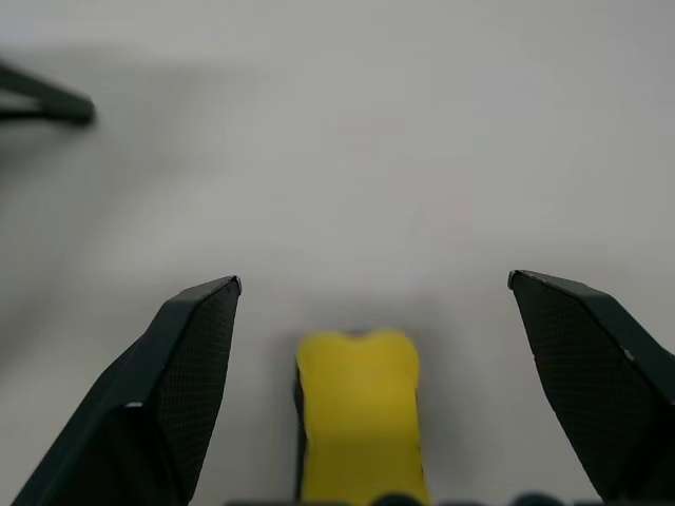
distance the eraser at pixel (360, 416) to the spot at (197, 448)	49mm
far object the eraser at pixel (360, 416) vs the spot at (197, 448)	the eraser at pixel (360, 416)
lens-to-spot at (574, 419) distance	77mm
